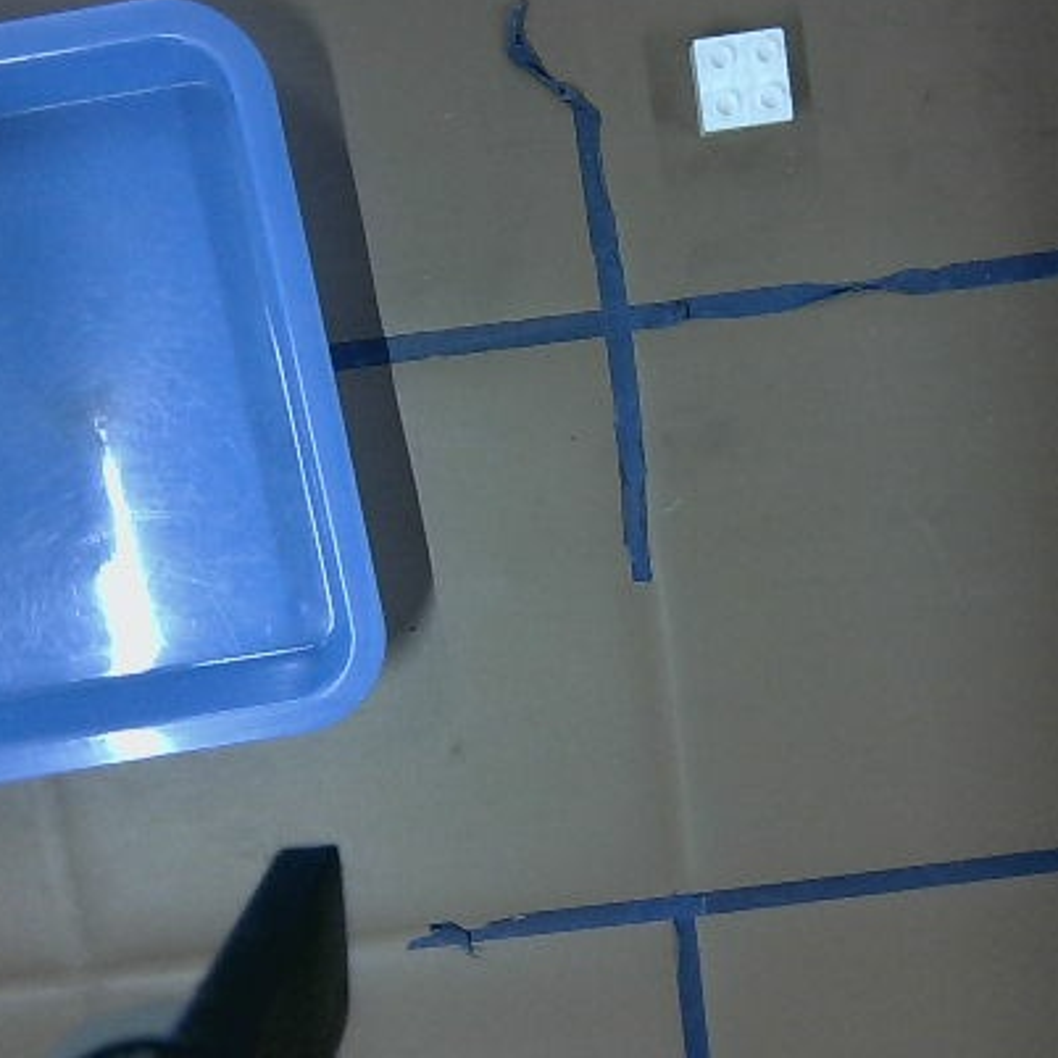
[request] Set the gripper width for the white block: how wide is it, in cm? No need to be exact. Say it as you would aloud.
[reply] three centimetres
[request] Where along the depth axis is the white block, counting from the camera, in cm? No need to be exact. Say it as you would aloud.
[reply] forty-three centimetres
